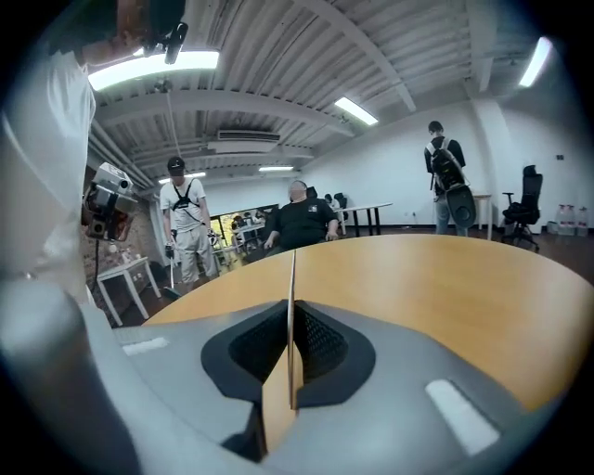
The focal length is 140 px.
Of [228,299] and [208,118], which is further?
[208,118]

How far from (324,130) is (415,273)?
4.510 metres

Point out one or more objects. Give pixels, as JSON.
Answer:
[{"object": "tabletop", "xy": [446, 277]}]

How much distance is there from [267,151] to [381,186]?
3383 mm

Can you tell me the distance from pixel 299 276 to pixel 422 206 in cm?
397.2

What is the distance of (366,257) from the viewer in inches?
16.44

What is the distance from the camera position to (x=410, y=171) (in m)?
2.740

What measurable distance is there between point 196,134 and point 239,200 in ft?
8.863

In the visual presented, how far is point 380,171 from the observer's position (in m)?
3.304

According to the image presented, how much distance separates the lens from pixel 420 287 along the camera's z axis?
222 millimetres

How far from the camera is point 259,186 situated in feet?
16.838

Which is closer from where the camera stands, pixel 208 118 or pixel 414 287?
pixel 414 287

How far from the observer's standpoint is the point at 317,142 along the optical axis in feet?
14.010

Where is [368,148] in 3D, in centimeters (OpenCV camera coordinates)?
(203.2, -235.8, 334.8)

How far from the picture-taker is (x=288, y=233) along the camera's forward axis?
57.54 inches

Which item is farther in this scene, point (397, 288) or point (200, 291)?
point (200, 291)

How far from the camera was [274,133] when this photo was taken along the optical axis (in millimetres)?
3158

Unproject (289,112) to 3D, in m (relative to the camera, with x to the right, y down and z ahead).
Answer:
(-0.143, -2.345, 2.249)
